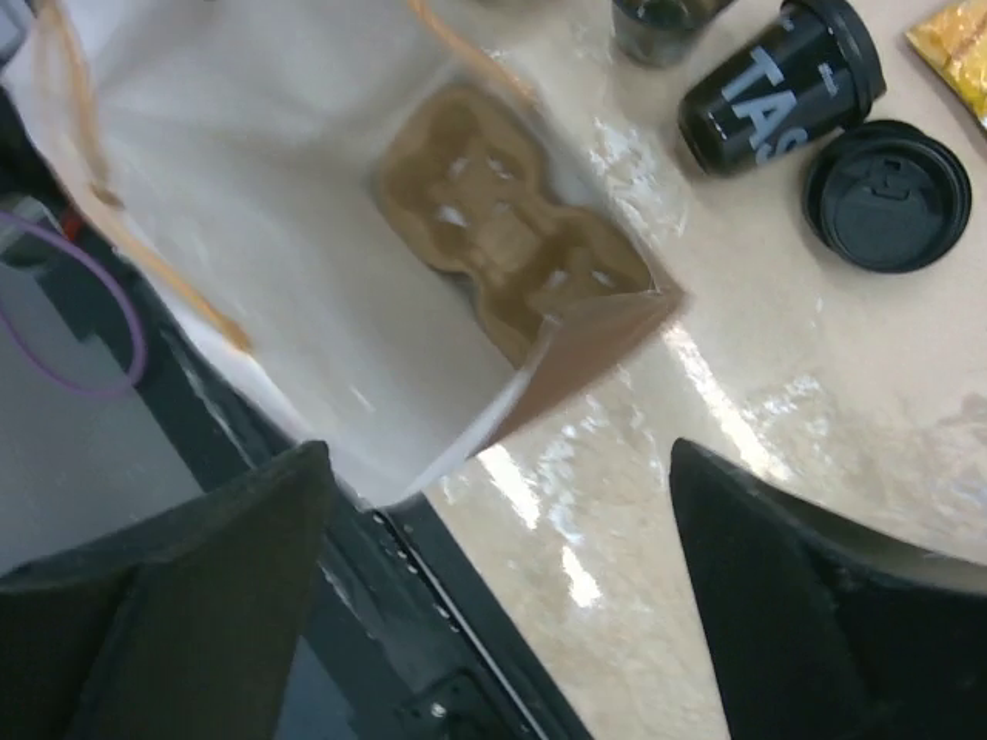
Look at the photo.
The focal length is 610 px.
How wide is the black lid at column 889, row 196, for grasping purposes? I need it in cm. 10.4 centimetres
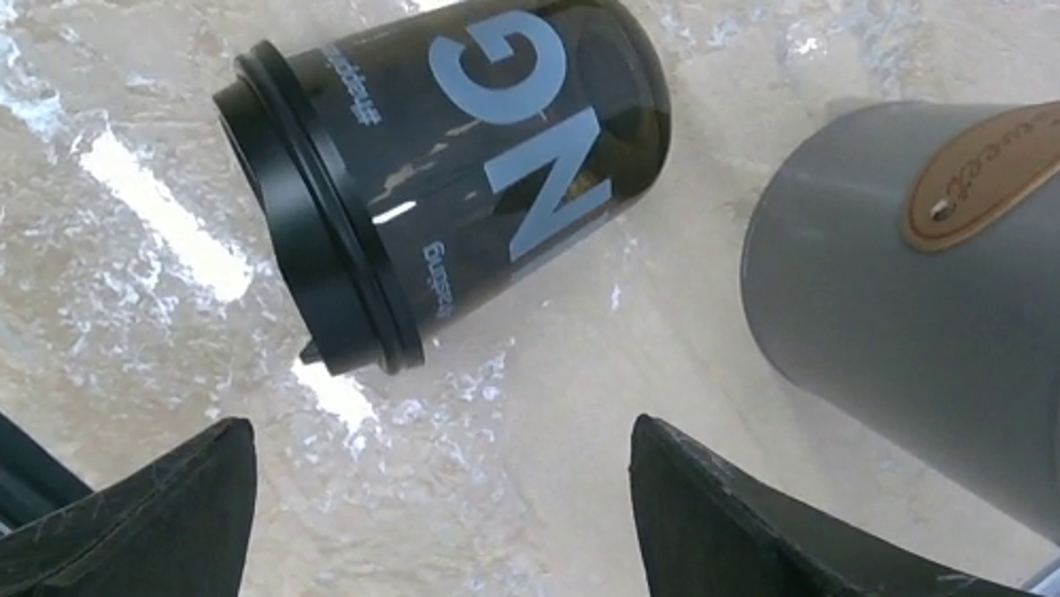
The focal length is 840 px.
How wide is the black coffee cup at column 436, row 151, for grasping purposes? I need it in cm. 6.9 centimetres
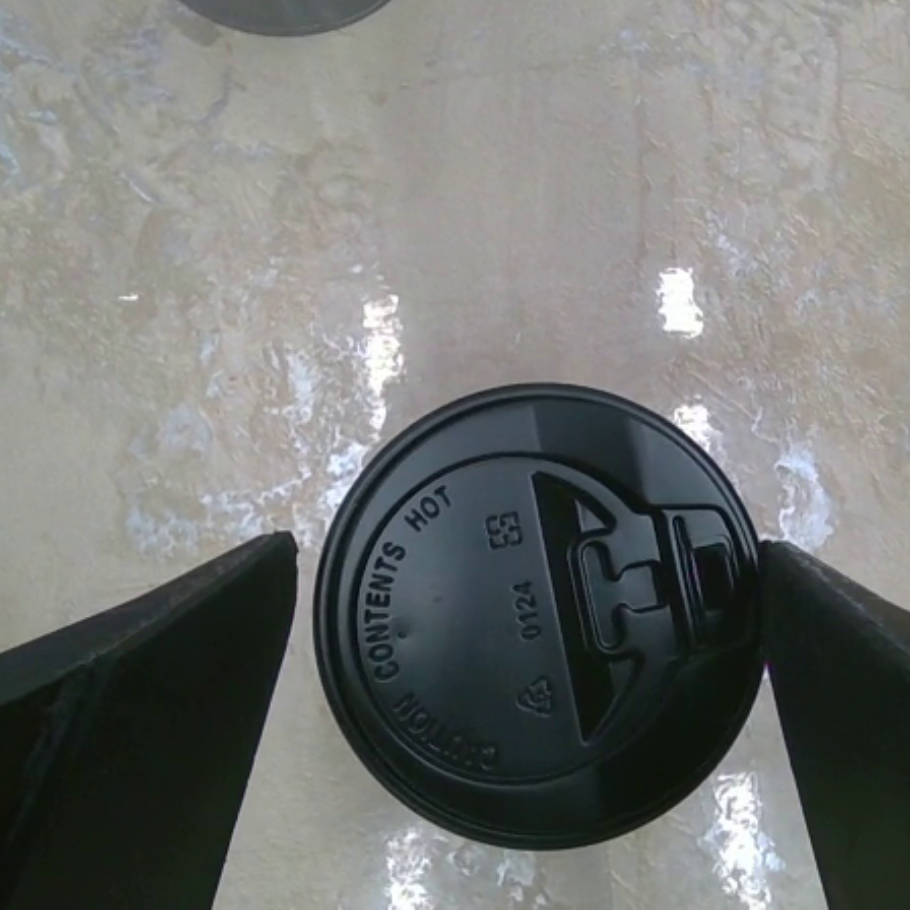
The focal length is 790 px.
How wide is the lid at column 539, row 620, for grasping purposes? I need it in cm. 8.0 centimetres
